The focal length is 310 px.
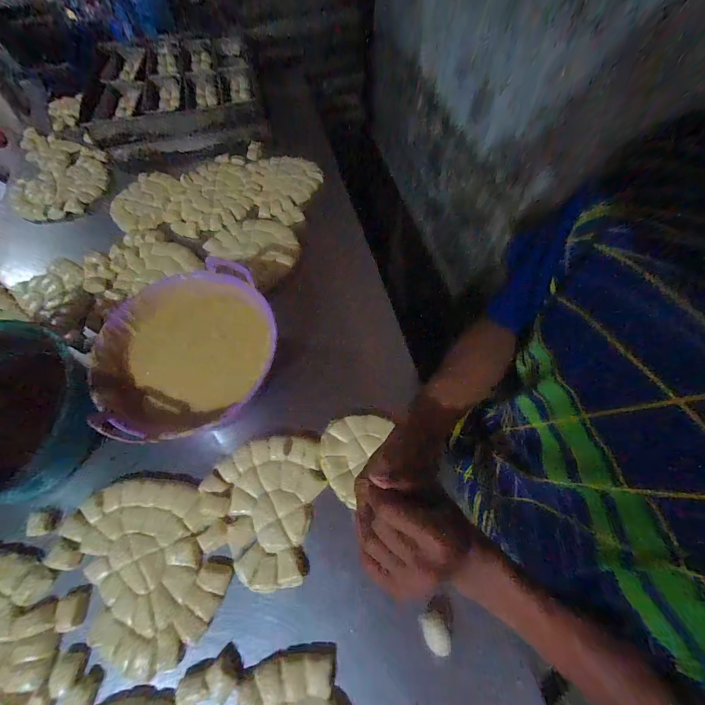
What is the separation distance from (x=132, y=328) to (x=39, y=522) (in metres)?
0.321

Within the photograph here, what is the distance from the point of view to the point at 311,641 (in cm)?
42.7

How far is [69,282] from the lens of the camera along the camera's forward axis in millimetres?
676

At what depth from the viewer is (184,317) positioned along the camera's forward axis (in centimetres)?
56.7

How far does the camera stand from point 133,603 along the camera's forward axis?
43.5cm

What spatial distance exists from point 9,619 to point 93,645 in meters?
0.124

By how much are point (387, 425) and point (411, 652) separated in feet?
1.005

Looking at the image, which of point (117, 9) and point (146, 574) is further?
point (117, 9)

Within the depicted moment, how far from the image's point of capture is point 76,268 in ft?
2.256

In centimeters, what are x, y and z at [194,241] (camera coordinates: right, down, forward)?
(-35.9, -25.2, 71.5)

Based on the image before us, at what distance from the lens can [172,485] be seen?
50.6 cm

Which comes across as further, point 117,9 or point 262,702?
point 117,9

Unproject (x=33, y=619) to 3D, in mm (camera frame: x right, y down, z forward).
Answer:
(-435, 363, 429)

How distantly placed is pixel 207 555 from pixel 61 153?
105.2 centimetres

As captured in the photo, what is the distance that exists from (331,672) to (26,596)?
1.429ft

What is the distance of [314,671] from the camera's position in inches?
16.11

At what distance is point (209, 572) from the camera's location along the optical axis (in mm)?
457

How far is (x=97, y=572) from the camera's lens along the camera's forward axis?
45.2 cm

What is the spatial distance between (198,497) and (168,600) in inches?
5.16

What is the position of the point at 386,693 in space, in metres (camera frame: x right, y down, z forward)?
(0.044, 0.445, 0.411)

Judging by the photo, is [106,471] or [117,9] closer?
[106,471]

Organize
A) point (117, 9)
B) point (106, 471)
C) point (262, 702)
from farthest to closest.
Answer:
point (117, 9)
point (106, 471)
point (262, 702)

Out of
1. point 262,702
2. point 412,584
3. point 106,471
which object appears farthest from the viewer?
point 106,471
